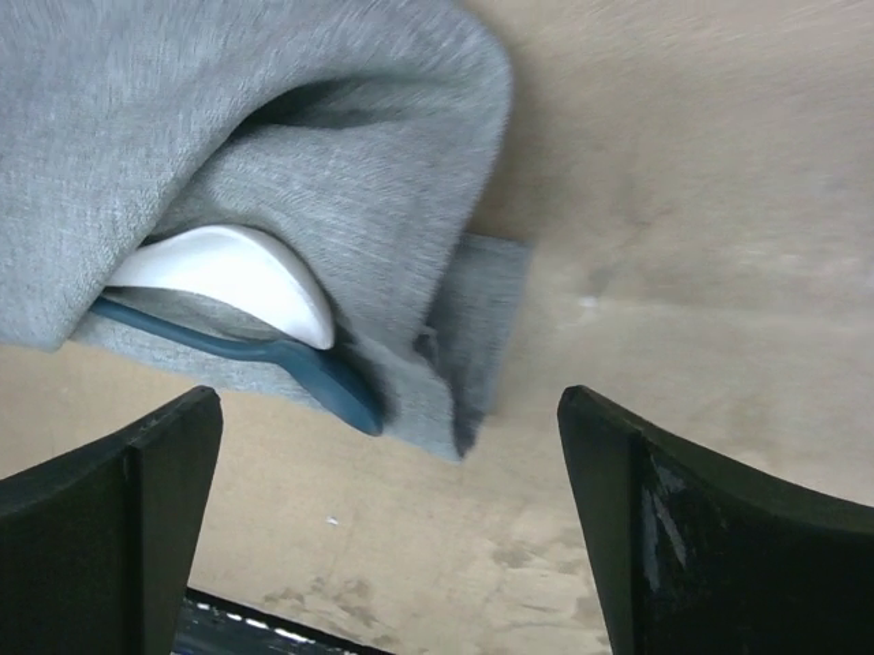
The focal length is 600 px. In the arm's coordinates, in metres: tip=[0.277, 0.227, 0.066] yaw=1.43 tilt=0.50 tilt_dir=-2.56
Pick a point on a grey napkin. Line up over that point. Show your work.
Grey napkin: at (58, 128)
Spot straight below the gripper: (436, 323)
Gap right in the picture ≈ -0.121 m
Gap up in the picture ≈ 0.053 m
Picture right, in the arm's axes = (cos(yaw), sin(yaw)) = (cos(1.43), sin(1.43)) = (0.140, 0.990)
Picture up, in the arm's axes = (-sin(yaw), cos(yaw)) = (-0.990, 0.140)
Move = gap right × picture right + gap up × picture up = -0.121 × (0.140, 0.990) + 0.053 × (-0.990, 0.140) = (-0.069, -0.112) m
Goal = tip + move = (0.277, 0.227) + (-0.069, -0.112) = (0.208, 0.115) m
Length of the move = √((-0.069)² + (-0.112)²) = 0.132 m
Lined up to begin with (within 0.02 m)? 0.132 ≥ 0.02, so no
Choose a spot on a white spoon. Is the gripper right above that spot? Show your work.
White spoon: at (226, 262)
Spot straight below the gripper: (436, 323)
Gap right in the picture ≈ -0.064 m
Gap up in the picture ≈ 0.016 m
Picture right, in the arm's axes = (cos(yaw), sin(yaw)) = (cos(1.43), sin(1.43)) = (0.140, 0.990)
Picture up, in the arm's axes = (-sin(yaw), cos(yaw)) = (-0.990, 0.140)
Move = gap right × picture right + gap up × picture up = -0.064 × (0.140, 0.990) + 0.016 × (-0.990, 0.140) = (-0.025, -0.061) m
Goal = tip + move = (0.277, 0.227) + (-0.025, -0.061) = (0.252, 0.166) m
Length of the move = √((-0.025)² + (-0.061)²) = 0.066 m
Lined up (within 0.02 m)? 0.066 ≥ 0.02, so no
